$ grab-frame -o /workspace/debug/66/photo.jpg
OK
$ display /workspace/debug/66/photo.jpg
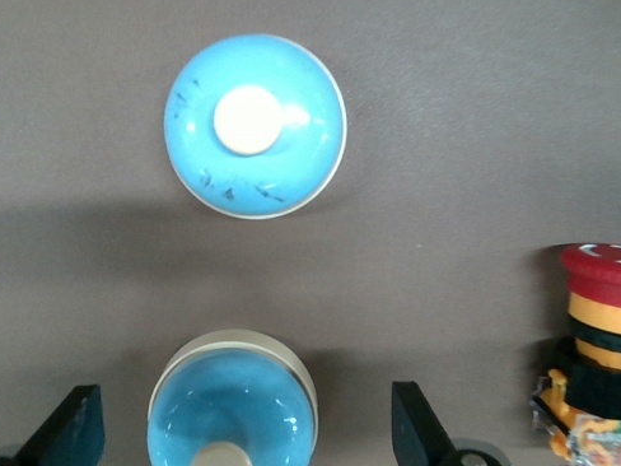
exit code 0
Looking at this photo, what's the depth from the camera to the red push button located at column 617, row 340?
about 16.6 cm
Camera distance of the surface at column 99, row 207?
about 18.0 cm
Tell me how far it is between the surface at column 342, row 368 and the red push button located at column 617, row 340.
about 9.3 cm
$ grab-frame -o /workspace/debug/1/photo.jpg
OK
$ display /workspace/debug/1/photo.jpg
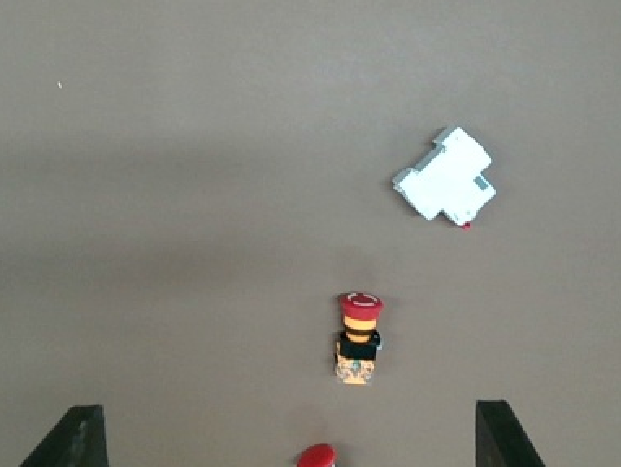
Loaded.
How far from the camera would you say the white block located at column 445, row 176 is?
about 53.9 cm
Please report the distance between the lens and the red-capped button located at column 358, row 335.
about 57.2 cm
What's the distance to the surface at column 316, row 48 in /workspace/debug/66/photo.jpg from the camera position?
about 17.5 cm
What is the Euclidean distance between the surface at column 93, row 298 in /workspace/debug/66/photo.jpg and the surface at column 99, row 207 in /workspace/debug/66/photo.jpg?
about 3.5 cm
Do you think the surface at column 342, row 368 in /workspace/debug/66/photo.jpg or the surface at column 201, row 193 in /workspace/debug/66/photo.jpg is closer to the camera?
the surface at column 201, row 193 in /workspace/debug/66/photo.jpg
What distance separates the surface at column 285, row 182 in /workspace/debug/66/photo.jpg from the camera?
about 15.0 cm
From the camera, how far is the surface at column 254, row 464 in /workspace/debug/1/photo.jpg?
about 62.1 cm
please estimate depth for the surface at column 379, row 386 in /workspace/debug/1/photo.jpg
about 61.1 cm
